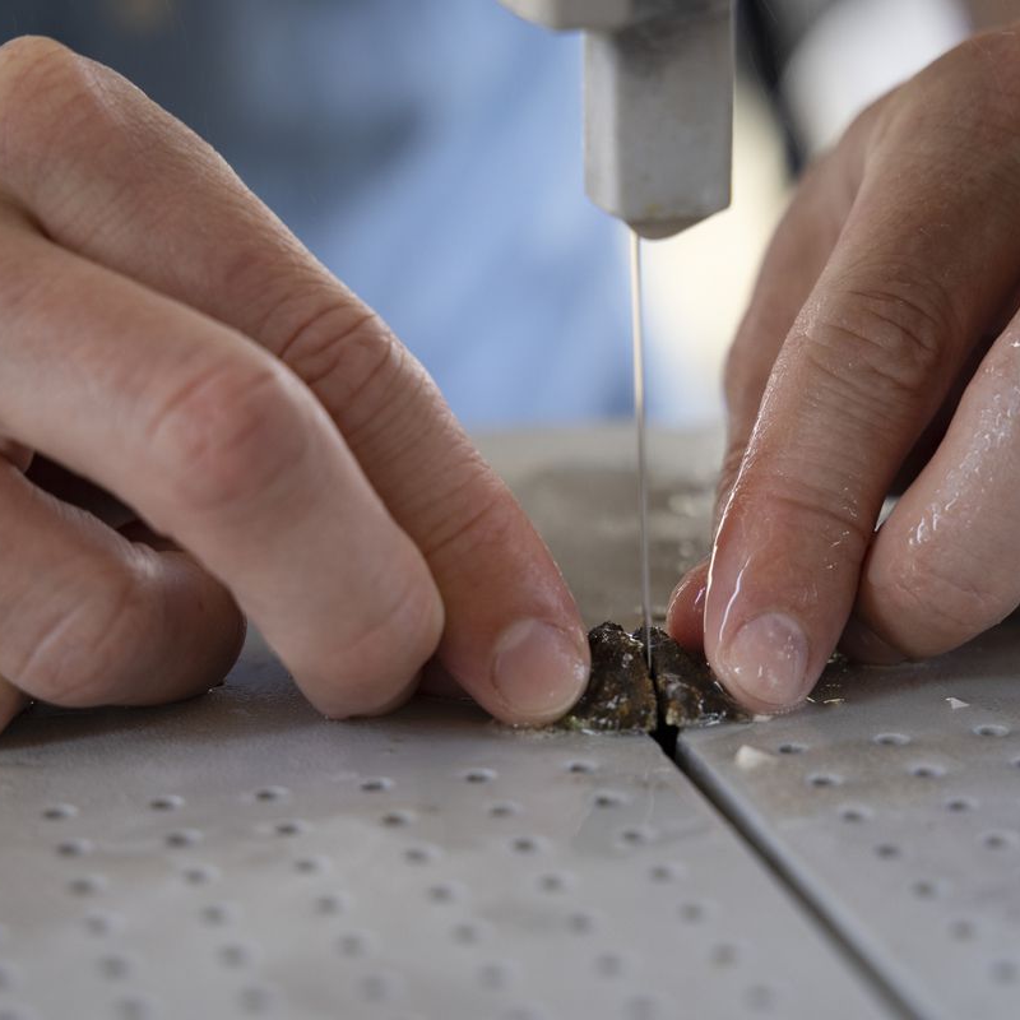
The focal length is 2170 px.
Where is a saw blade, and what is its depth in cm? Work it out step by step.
Location: (641, 443)
Edges: (633, 231), (650, 672)
Size in pixels = sqrt((650 - 633)^2 + (672 - 231)^2) = 441 px
Physical size: about 6.0 cm
Distance from the camera = focal length * physical size / size in pixels = 2170 * 6.0 / 441 = 29.5 cm
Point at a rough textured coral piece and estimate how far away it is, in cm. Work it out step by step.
Location: (645, 692)
Edges: (590, 680), (749, 715)
Size in pixels = sqrt((749 - 590)^2 + (715 - 680)^2) = 163 px
Physical size: about 2.1 cm
Distance from the camera = focal length * physical size / size in pixels = 2170 * 2.1 / 163 = 28.0 cm
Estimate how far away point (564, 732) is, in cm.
28.1
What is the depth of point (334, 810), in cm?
25.7
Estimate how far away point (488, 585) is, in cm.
28.4
